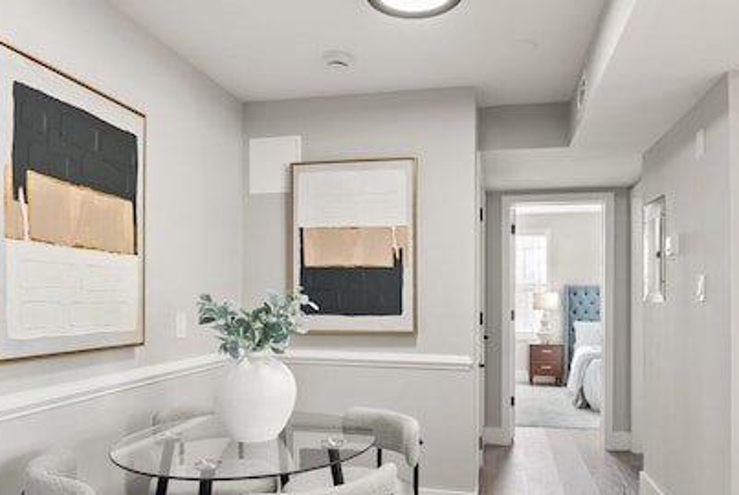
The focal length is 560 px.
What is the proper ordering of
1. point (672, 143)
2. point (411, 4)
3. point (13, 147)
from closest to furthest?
point (13, 147) < point (411, 4) < point (672, 143)

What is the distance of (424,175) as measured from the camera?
3.38 metres

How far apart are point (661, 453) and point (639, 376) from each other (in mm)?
1438

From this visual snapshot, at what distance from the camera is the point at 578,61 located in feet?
9.87

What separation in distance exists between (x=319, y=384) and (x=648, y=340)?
212 cm

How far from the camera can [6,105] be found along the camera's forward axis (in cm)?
197

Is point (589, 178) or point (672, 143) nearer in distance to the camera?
point (672, 143)

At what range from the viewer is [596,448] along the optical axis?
4.57m

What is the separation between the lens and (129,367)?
2.55 m

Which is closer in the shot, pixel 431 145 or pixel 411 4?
pixel 411 4

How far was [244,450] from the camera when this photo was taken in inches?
75.1

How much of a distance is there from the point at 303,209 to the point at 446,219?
34.6 inches

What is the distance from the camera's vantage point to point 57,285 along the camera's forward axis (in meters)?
2.12

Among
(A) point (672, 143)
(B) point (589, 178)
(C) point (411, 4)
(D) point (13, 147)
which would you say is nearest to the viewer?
(D) point (13, 147)

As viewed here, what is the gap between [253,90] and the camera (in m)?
3.53

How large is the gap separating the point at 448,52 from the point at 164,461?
229cm

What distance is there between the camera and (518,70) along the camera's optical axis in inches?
124

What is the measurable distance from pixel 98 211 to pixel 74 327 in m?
0.47

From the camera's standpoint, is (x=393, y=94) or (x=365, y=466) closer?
(x=365, y=466)

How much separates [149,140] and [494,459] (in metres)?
3.35

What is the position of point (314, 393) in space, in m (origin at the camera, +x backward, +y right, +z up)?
(-3.44, -0.33, -0.90)

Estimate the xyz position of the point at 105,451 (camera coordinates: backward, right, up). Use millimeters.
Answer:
(-2355, -1097, -857)

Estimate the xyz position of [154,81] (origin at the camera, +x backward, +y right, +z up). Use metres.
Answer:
(-2.85, -1.03, 0.79)
